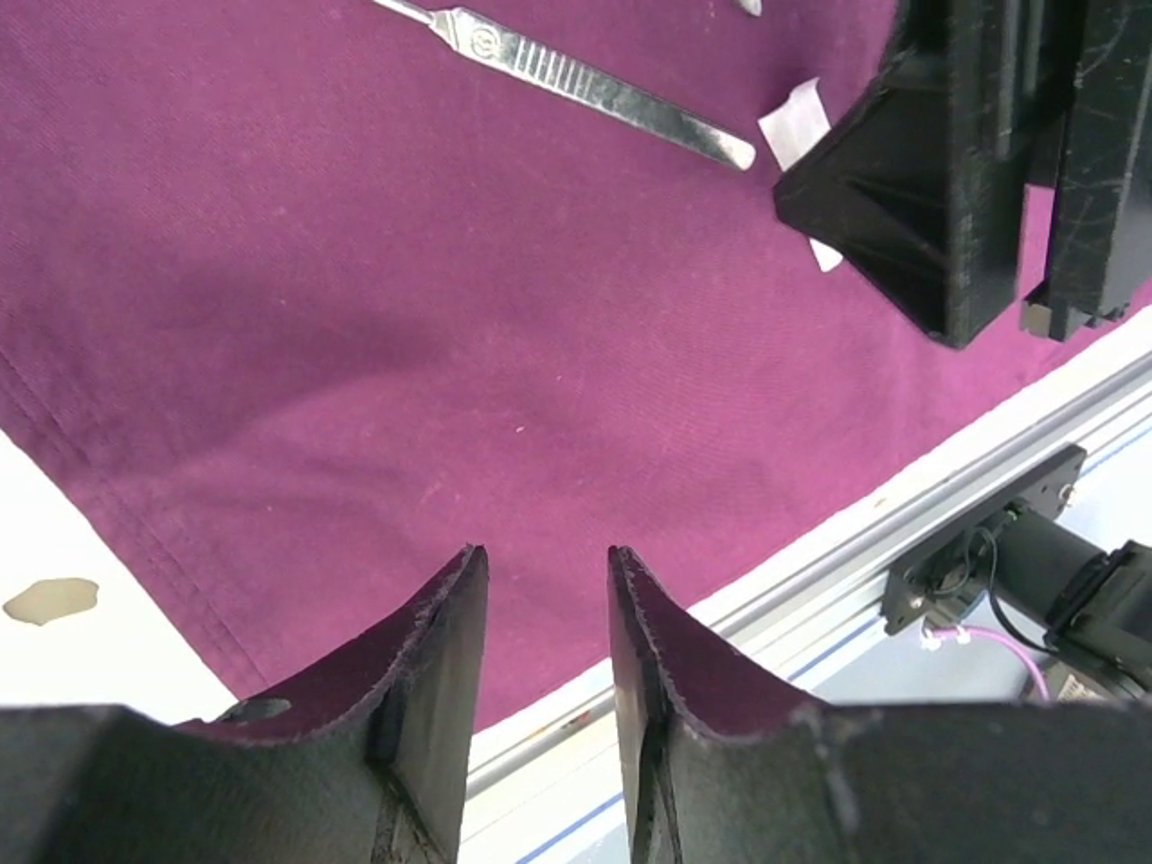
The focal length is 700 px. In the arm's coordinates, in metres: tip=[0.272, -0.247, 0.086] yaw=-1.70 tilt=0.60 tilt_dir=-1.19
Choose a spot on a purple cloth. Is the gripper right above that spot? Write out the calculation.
Purple cloth: at (357, 306)
Where the gripper would land: (429, 408)
Gap right in the picture ≈ -0.016 m
Gap up in the picture ≈ 0.034 m
Picture right, in the arm's axes = (cos(yaw), sin(yaw)) = (cos(-1.70), sin(-1.70)) = (-0.129, -0.992)
Picture up, in the arm's axes = (-sin(yaw), cos(yaw)) = (0.992, -0.129)
Move = gap right × picture right + gap up × picture up = -0.016 × (-0.129, -0.992) + 0.034 × (0.992, -0.129) = (0.036, 0.011) m
Target = tip + move = (0.272, -0.247) + (0.036, 0.011) = (0.308, -0.236) m
Length of the move = √(0.036² + 0.011²) = 0.038 m
Lined up (within 0.02 m)? 0.038 ≥ 0.02, so no
